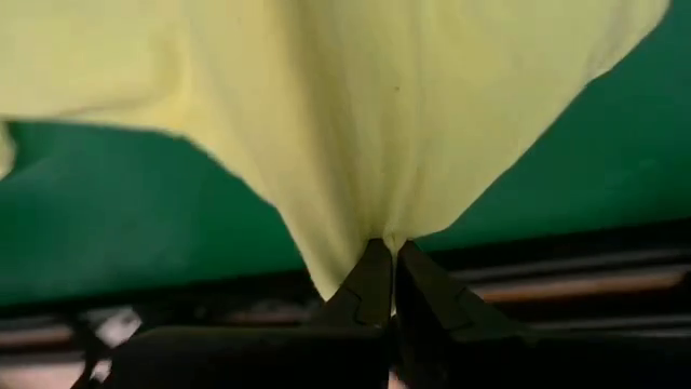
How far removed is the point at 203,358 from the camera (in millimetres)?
36

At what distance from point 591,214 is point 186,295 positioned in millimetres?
285

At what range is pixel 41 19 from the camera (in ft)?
0.568

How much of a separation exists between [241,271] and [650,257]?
27.6 centimetres

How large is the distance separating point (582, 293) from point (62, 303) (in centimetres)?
43.7

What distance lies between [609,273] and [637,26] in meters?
0.142

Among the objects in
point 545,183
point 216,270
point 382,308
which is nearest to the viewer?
point 382,308

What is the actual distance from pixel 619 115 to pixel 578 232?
76mm

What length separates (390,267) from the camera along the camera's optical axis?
0.282 feet

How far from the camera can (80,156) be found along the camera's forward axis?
0.232 metres

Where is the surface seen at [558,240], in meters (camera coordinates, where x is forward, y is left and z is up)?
(0.220, -0.133, -0.027)

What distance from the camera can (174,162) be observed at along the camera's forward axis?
226 millimetres

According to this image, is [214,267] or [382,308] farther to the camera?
[214,267]

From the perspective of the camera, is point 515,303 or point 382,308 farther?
point 515,303

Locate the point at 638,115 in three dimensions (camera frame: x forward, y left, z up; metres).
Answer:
(0.175, -0.147, 0.042)

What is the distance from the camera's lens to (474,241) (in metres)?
0.233

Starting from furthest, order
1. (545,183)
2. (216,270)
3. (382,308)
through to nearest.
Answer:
1. (216,270)
2. (545,183)
3. (382,308)

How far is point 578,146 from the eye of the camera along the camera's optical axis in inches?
7.43

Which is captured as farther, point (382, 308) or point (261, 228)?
point (261, 228)

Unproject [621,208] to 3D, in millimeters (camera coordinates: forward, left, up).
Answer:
(205, -162, -6)

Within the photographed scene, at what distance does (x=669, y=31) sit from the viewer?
154mm

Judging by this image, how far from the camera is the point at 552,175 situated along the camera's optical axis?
200 mm

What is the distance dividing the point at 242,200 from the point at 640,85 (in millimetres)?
231
